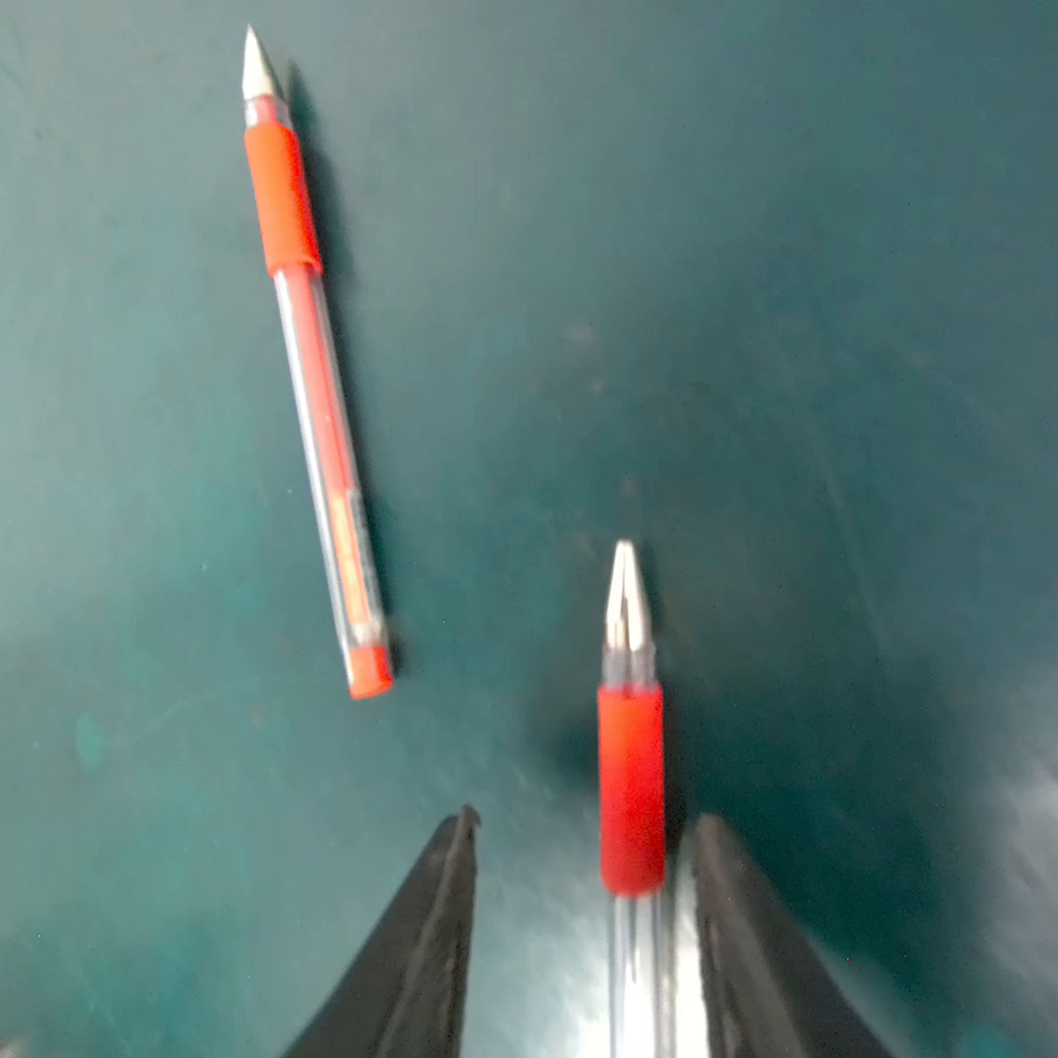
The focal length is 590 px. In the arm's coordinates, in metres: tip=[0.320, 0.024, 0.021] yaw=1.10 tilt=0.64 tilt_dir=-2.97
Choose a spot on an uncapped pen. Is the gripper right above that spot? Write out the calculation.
Uncapped pen: pixel (632, 788)
Spot straight below the gripper: (591, 837)
Error right in the image ≈ 0.007 m
Error up in the image ≈ 0.008 m
Image right, in the arm's axes = (cos(yaw), sin(yaw)) = (cos(1.10), sin(1.10)) = (0.454, 0.891)
Image up, in the arm's axes = (-sin(yaw), cos(yaw)) = (-0.891, 0.454)
Move = error right × image right + error up × image up = 0.007 × (0.454, 0.891) + 0.008 × (-0.891, 0.454) = (-0.004, 0.010) m
Goal = tip + move = (0.320, 0.024) + (-0.004, 0.010) = (0.316, 0.034) m
Length of the move = √((-0.004)² + 0.010²) = 0.011 m
Lined up (within 0.02 m)? 0.011 < 0.02, so yes
